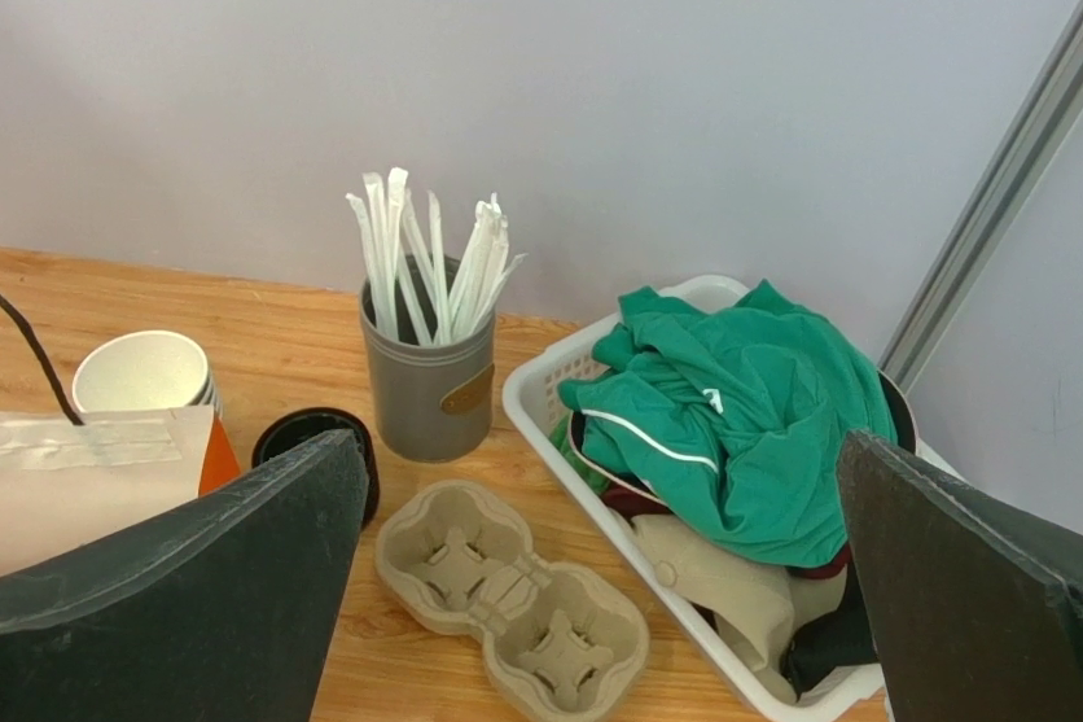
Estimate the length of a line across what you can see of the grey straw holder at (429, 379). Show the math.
True size ≈ 9.9 cm
Edge pixels: (369, 372), (494, 372)
Size in pixels = 494 - 369 = 125 px
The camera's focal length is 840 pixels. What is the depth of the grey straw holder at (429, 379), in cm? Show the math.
Depth = focal length · true size / size in pixels = 840 · 9.9 / 125 = 66.5 cm
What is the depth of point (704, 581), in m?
0.553
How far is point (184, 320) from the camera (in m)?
0.812
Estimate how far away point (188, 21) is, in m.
0.649
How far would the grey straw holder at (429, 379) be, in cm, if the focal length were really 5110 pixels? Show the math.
Depth = focal length · true size / size in pixels = 5110 · 9.9 / 125 = 404.7 cm
